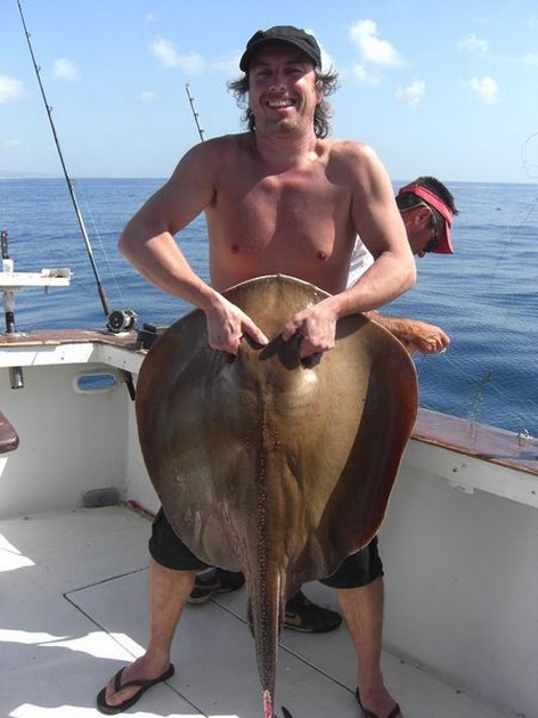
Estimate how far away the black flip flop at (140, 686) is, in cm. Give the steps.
Edge pixels: (104, 714), (171, 663)
Real size ≈ 25.3 cm
Size in the image = √((171 - 104)² + (714 - 663)²) = 84 px
Focal length ≈ 790 px
Distance from the camera = focal length · real size / size in the image = 790 · 25.3 / 84 = 237.9 cm
